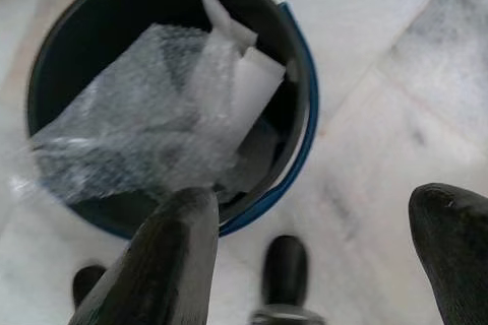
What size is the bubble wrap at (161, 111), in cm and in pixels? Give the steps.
Real span ≈ 16.9 cm
Endpoints: (59, 116), (228, 108)
Apparent span = sqrt((228 - 59)^2 + (116 - 108)^2) = 169 px
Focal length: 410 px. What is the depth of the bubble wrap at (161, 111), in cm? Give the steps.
Depth = focal length * real span / apparent span = 410 * 16.9 / 169 = 41.0 cm
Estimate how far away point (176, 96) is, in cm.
43.9
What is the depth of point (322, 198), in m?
0.635
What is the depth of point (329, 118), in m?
0.654
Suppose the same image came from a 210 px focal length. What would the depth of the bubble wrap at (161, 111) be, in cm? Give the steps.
Depth = focal length * real span / apparent span = 210 * 16.9 / 169 = 21.0 cm
